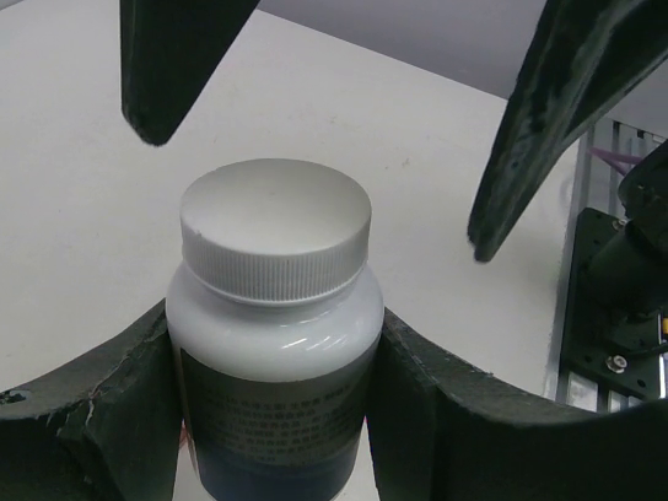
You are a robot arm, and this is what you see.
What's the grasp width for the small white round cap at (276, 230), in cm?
3.6 centimetres.
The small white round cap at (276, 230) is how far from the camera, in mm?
89 millimetres.
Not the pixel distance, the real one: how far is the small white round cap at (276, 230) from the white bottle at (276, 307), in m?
0.014 metres.
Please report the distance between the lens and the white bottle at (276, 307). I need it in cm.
8.9 centimetres.
